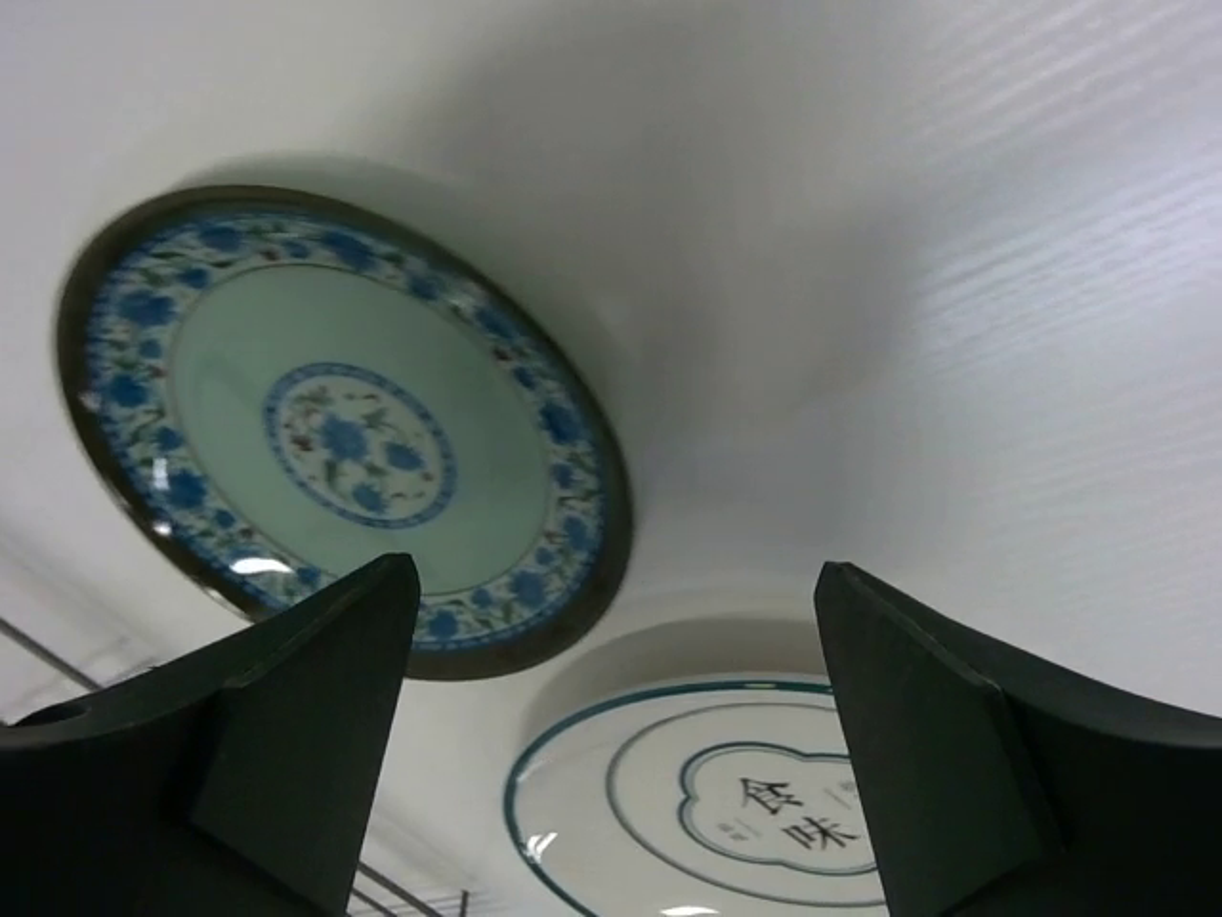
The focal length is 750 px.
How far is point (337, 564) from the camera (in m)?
0.23
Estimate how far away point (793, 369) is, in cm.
16.2
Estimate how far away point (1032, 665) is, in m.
0.09
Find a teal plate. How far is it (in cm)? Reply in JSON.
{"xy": [308, 396], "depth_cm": 19.1}
